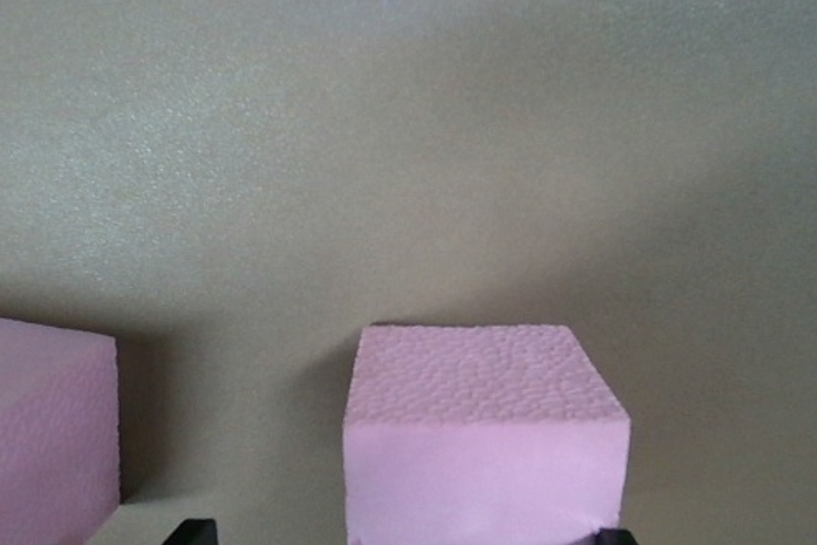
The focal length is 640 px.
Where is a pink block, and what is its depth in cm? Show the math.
Location: (488, 433)
Edges: (347, 493), (620, 493)
Size in the image = 620 − 347 = 273 px
True size ≈ 5.8 cm
Distance from the camera = focal length × true size ÷ size in the image = 640 × 5.8 ÷ 273 = 13.6 cm
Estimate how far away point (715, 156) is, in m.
0.172
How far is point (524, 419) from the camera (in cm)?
13.3
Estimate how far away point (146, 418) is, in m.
0.198
